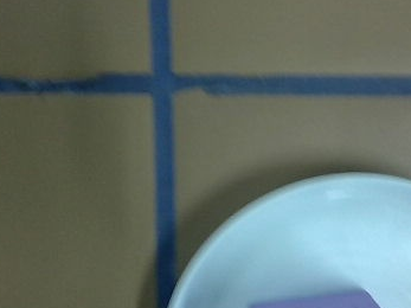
What's the depth of the pale blue plate at 333,235 in this frame, in inches? Round it.
It's 11 inches away.
how far is the spot at 189,137 from the pale blue plate at 333,235 in real life
In inches, please. Round it.
Estimated: 3 inches.
What distance is the spot at 70,150 from the camera at, in inches? Round it.
Looks like 11 inches.
Find out if the spot at 189,137 is farther than 20 inches from the camera
(yes/no)
No
How much is the distance from the spot at 312,101 to the spot at 86,48, in inches? Round it.
~4 inches
I'm wondering how far the spot at 212,85 is from the spot at 70,150. In inches, please. Round it.
Looks like 3 inches.
how far away is the spot at 86,48 from the camera in this shot
In inches, please. Round it.
Estimated at 10 inches.
